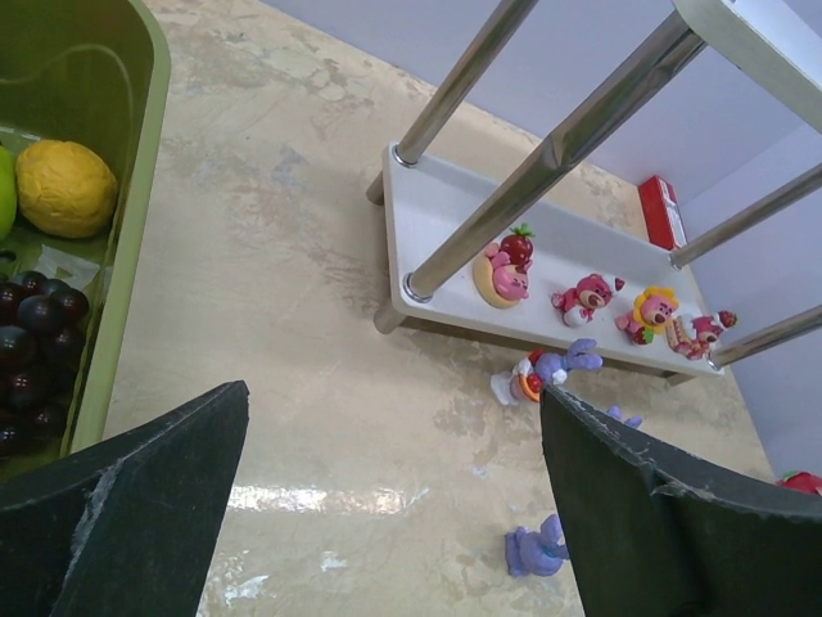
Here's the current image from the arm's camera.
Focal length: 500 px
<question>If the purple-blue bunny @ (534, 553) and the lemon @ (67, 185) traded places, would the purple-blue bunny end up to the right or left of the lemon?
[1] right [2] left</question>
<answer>[2] left</answer>
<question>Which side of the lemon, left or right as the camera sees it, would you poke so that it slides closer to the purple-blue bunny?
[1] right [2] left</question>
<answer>[2] left</answer>
